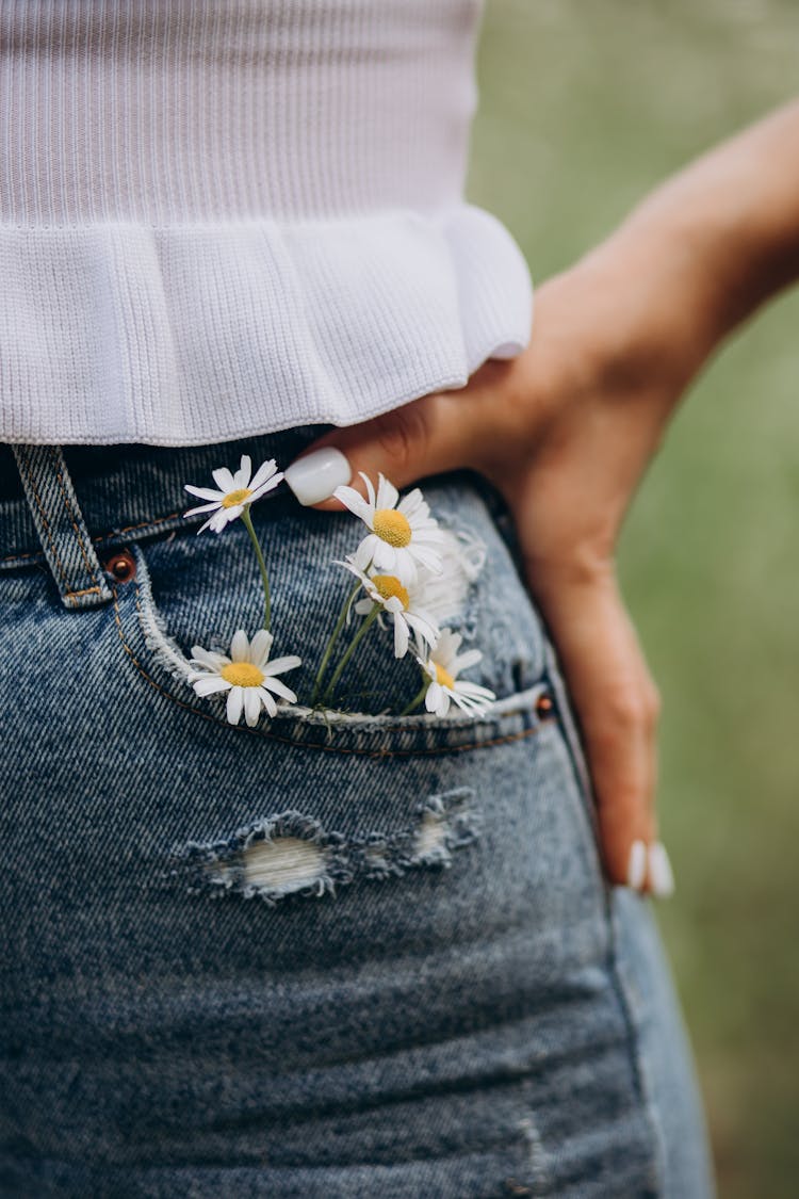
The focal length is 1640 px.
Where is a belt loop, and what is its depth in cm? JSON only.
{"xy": [61, 527], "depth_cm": 42.0}
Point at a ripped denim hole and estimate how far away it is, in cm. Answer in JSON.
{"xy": [325, 852], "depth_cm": 43.7}
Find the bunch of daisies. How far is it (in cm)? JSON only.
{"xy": [378, 600], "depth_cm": 41.7}
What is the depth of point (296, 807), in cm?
43.5
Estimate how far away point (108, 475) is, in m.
0.425
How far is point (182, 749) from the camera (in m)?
0.425
